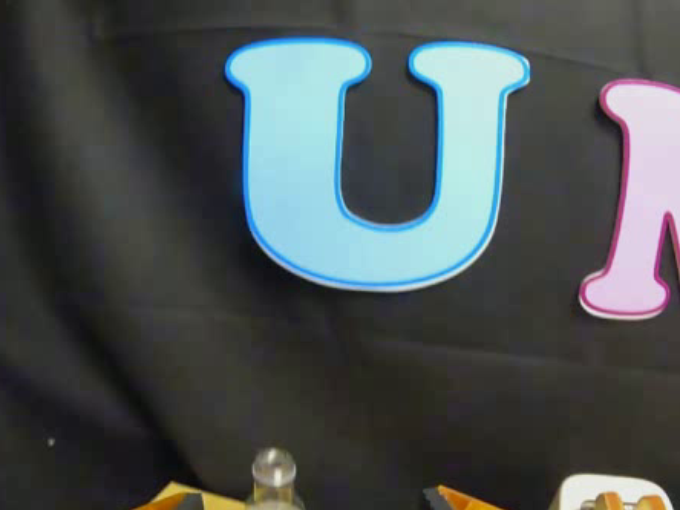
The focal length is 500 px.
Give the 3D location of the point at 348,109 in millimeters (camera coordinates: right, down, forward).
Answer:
(10, -174, 494)

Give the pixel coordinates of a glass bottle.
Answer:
(271, 503)

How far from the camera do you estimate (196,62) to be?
50.5 cm

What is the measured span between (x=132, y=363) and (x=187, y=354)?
0.087m

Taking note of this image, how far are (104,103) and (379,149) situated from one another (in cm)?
34.0

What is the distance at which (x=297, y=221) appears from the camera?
519 millimetres

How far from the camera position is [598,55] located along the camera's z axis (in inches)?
17.44

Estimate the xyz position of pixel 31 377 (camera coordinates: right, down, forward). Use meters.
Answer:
(-0.466, 0.204, 0.612)

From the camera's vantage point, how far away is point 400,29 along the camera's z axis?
471 mm

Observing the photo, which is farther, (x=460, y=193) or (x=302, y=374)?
(x=302, y=374)

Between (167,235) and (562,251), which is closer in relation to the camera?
(562,251)

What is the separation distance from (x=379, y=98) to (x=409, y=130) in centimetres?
5.0

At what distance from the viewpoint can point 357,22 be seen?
18.69 inches

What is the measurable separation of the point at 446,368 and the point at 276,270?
22.6 cm

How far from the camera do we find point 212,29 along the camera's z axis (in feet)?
1.629

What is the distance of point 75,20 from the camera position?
20.21 inches

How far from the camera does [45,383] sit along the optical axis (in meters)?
0.610
